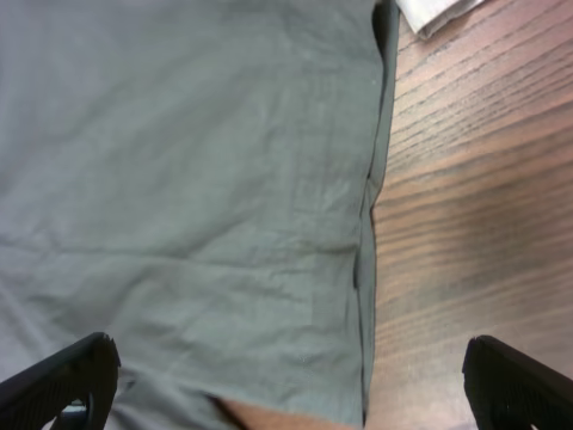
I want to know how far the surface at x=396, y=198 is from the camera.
approx. 22.8 cm

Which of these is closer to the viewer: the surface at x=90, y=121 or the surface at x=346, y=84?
the surface at x=346, y=84

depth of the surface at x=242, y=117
approx. 25.7 cm

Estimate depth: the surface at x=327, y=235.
approx. 25.0 cm

